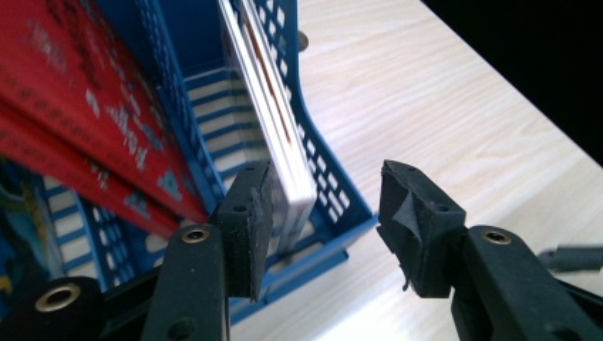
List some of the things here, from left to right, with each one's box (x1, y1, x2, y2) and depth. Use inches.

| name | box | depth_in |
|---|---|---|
| red book | [0, 0, 208, 223] | 4.9 |
| red book | [0, 102, 179, 239] | 4.3 |
| blue plastic basket | [53, 0, 377, 323] | 12.5 |
| white book | [219, 0, 317, 253] | 6.4 |

